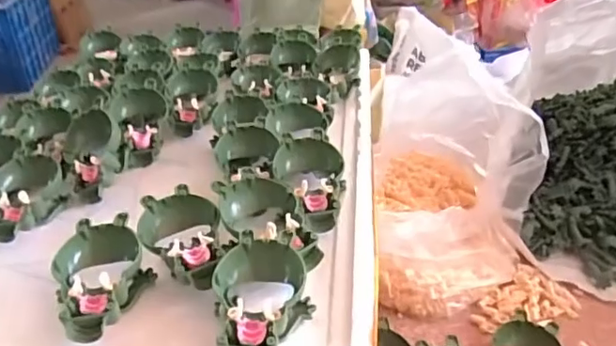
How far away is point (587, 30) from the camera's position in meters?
0.64

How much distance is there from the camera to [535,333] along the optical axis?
1.622ft

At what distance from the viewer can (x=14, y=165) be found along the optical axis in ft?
1.64

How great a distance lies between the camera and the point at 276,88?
0.63 meters

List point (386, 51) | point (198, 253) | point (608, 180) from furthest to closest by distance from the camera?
point (386, 51), point (608, 180), point (198, 253)

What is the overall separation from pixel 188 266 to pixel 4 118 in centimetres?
35.1

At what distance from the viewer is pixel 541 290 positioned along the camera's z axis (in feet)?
1.83

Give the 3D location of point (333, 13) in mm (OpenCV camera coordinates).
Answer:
(102, -627, 2112)

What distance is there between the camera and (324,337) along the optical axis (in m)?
0.35

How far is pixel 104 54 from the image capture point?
0.76 meters

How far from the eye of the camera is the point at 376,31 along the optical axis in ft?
8.17

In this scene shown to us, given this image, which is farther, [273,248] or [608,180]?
[608,180]

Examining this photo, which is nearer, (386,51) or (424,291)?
(424,291)

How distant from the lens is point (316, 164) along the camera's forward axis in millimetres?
475

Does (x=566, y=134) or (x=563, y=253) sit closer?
(x=563, y=253)

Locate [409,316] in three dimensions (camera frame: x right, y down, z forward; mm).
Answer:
(101, 143, 534)

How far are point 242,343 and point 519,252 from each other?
377 mm

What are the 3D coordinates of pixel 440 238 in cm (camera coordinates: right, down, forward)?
(14.0, 6.9, 56.6)

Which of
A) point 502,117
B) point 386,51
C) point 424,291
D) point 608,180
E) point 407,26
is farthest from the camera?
point 386,51

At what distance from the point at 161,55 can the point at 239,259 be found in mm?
445

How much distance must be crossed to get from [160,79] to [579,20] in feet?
1.64

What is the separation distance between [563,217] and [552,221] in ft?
0.05

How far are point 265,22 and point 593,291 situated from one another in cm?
155.4
